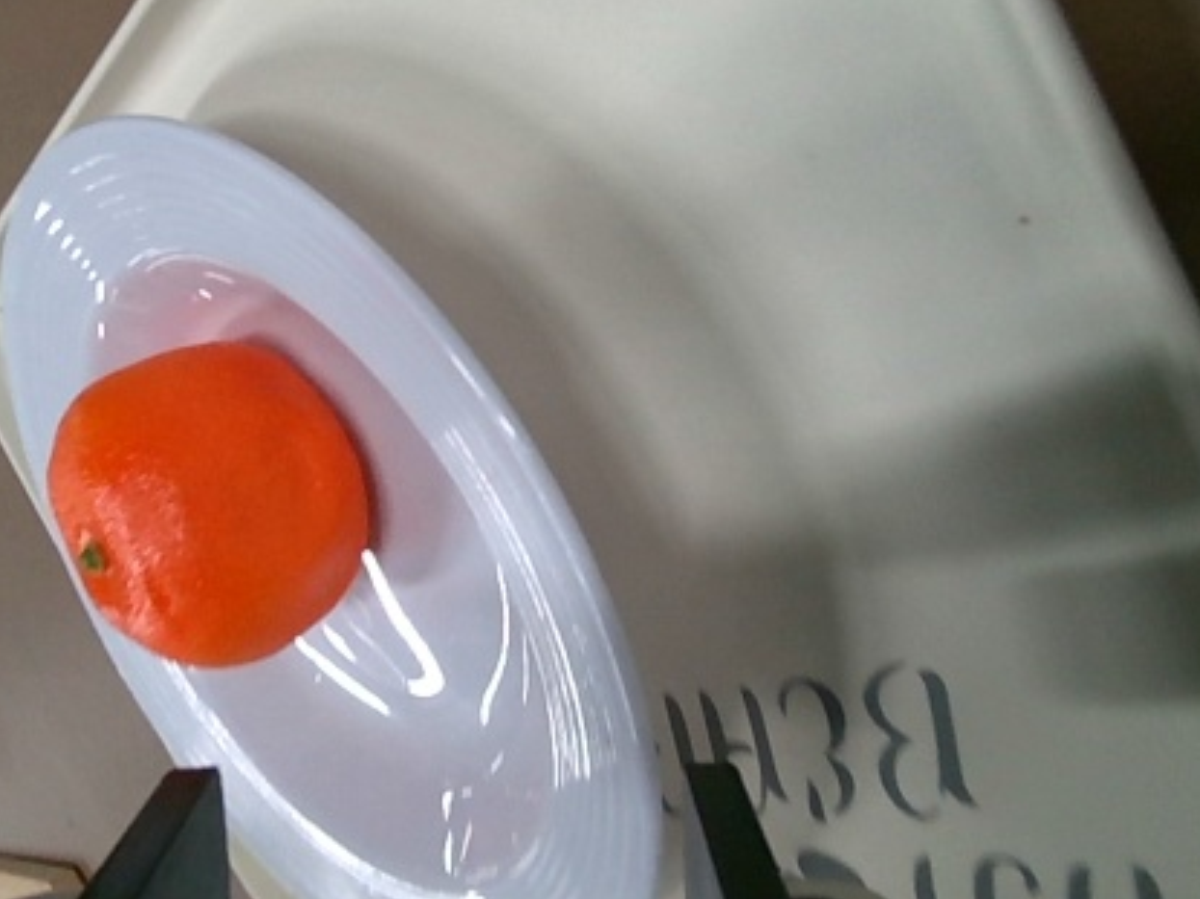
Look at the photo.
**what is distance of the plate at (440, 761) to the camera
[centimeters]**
Approx. 29.9cm

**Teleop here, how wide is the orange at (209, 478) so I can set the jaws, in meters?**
Approx. 0.065m

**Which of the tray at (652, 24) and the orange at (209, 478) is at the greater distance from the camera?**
The orange

